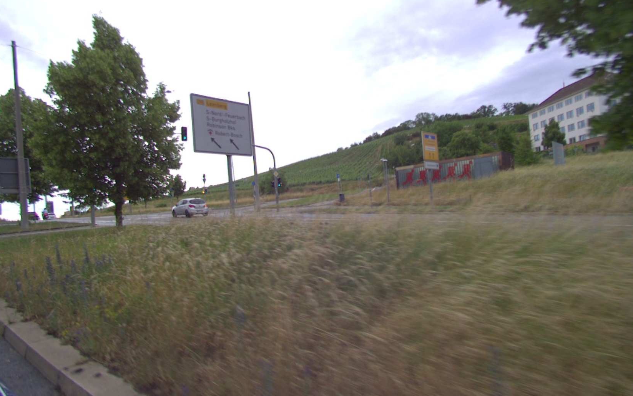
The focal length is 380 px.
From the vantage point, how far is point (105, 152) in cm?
1387

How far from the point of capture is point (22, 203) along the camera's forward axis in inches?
944

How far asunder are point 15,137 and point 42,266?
2367cm

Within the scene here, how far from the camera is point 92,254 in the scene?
736 cm

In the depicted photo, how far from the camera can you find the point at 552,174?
31591 mm

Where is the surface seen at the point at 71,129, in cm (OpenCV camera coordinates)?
(-910, -248, 1399)

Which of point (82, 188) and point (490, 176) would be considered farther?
point (490, 176)

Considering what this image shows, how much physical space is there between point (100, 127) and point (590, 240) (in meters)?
15.2

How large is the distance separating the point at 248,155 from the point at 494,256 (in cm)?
1009

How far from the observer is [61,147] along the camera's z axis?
13602mm

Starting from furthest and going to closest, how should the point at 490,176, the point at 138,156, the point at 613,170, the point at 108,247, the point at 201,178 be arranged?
the point at 201,178
the point at 490,176
the point at 613,170
the point at 138,156
the point at 108,247

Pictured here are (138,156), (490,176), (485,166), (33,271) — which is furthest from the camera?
(485,166)

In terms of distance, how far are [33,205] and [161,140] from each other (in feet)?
57.6

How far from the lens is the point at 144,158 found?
15469 millimetres

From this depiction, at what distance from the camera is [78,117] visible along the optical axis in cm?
1350

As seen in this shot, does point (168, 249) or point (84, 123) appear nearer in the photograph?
point (168, 249)

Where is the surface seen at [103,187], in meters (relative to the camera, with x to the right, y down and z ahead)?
(-7.98, -0.39, 14.17)

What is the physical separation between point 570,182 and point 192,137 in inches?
1108

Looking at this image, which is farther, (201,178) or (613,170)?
(201,178)

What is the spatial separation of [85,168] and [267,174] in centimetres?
5842

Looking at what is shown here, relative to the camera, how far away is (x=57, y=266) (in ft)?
24.5

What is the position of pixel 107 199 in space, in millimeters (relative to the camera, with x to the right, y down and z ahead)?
(-7892, 53, 14229)

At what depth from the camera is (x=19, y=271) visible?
679 cm
